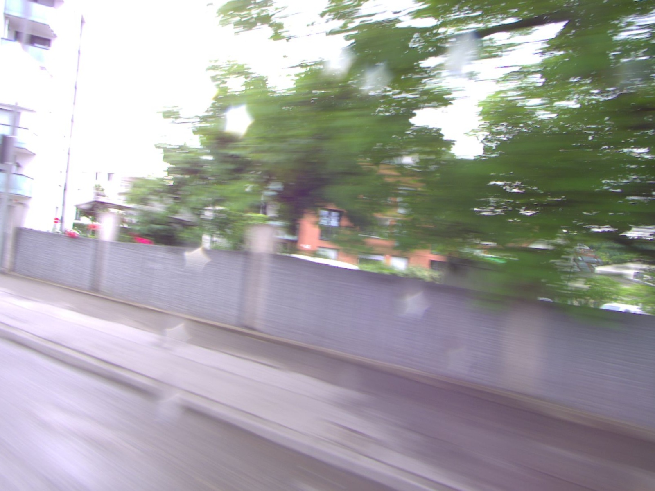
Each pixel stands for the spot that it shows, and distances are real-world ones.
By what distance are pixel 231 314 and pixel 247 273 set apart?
706 mm

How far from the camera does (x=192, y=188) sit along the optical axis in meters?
8.55

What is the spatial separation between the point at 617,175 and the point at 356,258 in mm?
2936

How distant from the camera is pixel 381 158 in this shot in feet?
11.8

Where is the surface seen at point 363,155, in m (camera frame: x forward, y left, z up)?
(3.56, -0.31, 0.76)

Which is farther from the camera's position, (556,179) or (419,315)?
(419,315)

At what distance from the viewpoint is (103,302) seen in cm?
721

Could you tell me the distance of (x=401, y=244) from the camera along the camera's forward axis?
511 centimetres

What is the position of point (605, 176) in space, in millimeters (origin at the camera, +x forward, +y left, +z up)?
(3782, -2530, 603)

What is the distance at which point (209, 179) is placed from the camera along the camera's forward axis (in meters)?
8.00

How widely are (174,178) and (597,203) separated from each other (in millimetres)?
8161

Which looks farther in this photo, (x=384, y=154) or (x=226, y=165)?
(x=226, y=165)

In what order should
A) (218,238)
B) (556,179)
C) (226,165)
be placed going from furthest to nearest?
(218,238), (226,165), (556,179)

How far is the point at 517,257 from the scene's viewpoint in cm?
426

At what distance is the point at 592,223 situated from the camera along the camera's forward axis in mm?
4124

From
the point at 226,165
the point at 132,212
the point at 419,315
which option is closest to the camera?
the point at 419,315

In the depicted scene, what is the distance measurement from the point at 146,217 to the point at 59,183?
29.8m

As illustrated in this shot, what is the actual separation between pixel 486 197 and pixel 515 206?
1.71ft

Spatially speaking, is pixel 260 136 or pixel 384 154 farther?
pixel 260 136

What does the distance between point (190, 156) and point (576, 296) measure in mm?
7748

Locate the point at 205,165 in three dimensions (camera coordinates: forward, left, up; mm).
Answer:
(8793, 2668, 1685)

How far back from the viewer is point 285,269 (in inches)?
243

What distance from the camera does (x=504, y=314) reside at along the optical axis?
4.81 m
